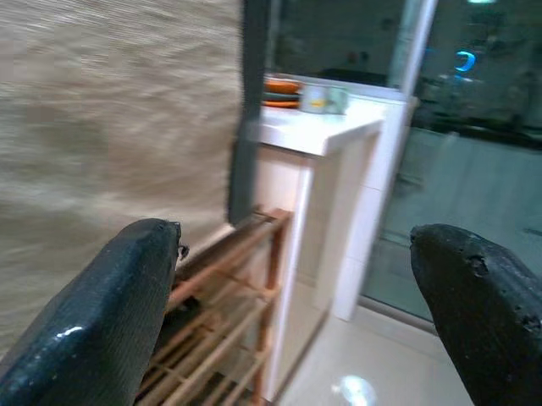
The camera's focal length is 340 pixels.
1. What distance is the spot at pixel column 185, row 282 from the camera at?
0.448 m.
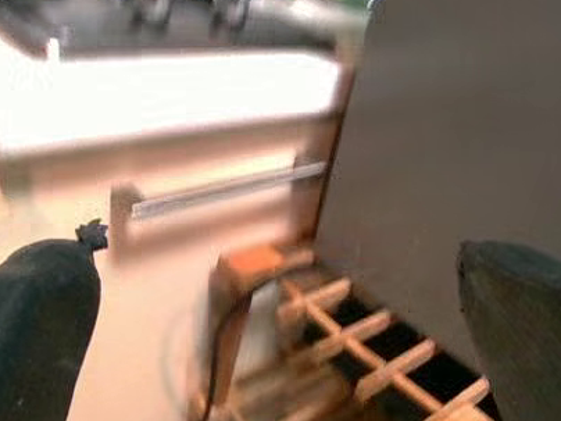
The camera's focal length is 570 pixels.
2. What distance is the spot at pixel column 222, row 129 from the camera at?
0.420 m.
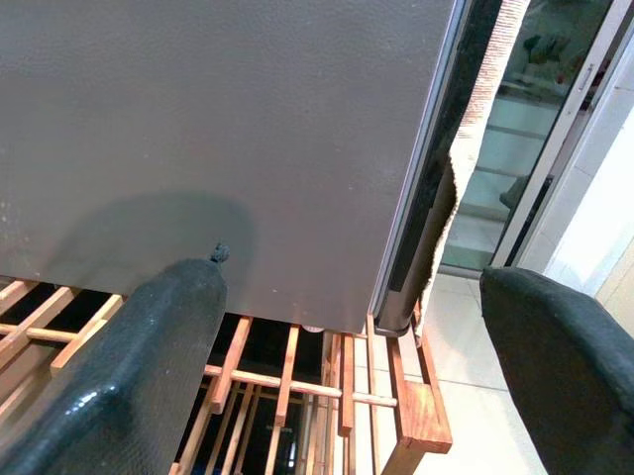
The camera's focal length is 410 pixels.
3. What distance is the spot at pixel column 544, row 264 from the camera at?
1.451 m.
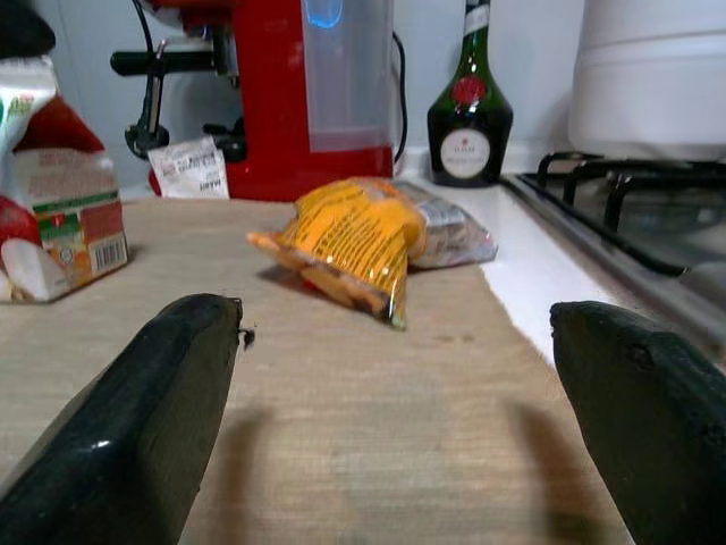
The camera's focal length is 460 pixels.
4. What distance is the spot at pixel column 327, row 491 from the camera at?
0.116 m.
